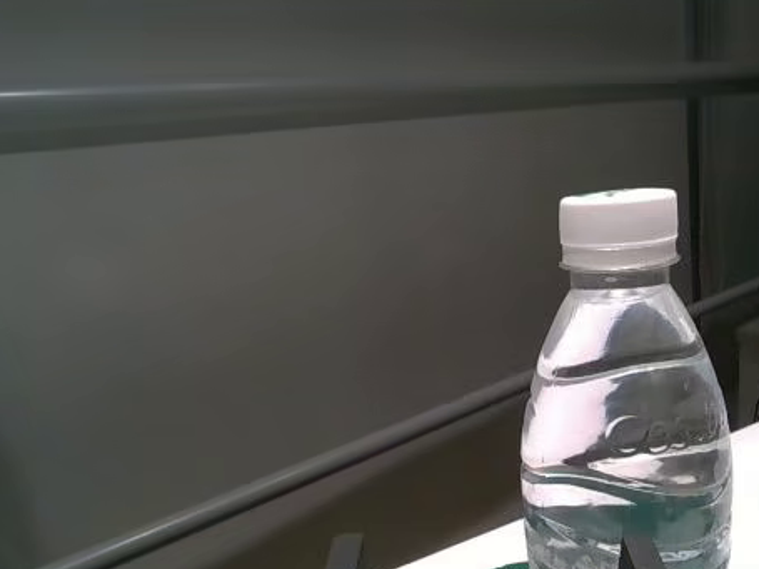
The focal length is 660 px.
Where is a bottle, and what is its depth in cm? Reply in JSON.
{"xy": [629, 459], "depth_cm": 17.0}
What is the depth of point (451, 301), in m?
0.942
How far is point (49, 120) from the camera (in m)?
0.443
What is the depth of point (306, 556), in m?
0.891
